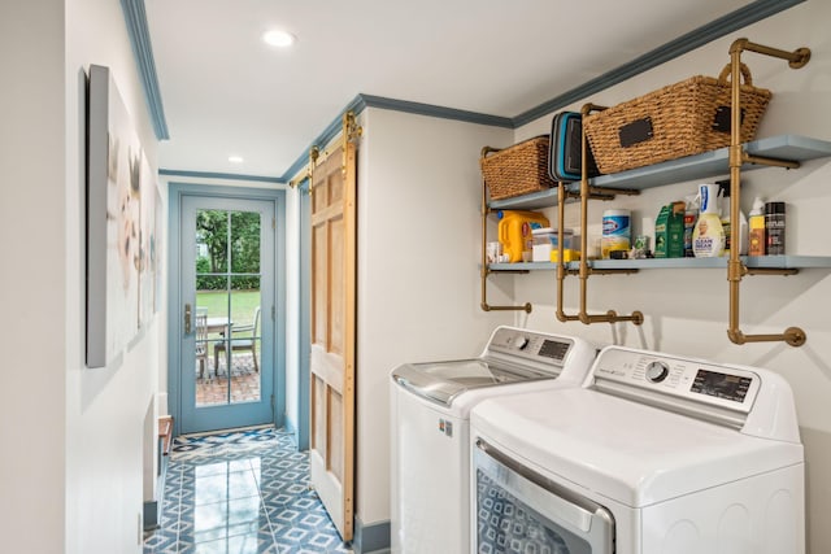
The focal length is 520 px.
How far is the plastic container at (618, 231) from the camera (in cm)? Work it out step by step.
Opposite edges: (616, 209), (616, 258)
Real span ≈ 19.1 cm
Span in the image = 258 − 209 = 49 px
Depth = focal length × real span / span in the image = 520 × 19.1 / 49 = 202.7 cm
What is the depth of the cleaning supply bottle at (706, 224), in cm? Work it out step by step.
Opposite edges: (709, 183), (708, 257)
Real span ≈ 22.9 cm
Span in the image = √((709 − 708)² + (257 − 183)²) = 74 px
Depth = focal length × real span / span in the image = 520 × 22.9 / 74 = 160.9 cm
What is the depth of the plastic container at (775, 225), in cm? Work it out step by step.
Opposite edges: (775, 201), (775, 255)
Real span ≈ 15.6 cm
Span in the image = 255 − 201 = 54 px
Depth = focal length × real span / span in the image = 520 × 15.6 / 54 = 150.2 cm
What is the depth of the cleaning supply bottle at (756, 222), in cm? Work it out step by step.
Opposite edges: (757, 196), (757, 256)
Real span ≈ 17.6 cm
Span in the image = 256 − 196 = 60 px
Depth = focal length × real span / span in the image = 520 × 17.6 / 60 = 152.5 cm
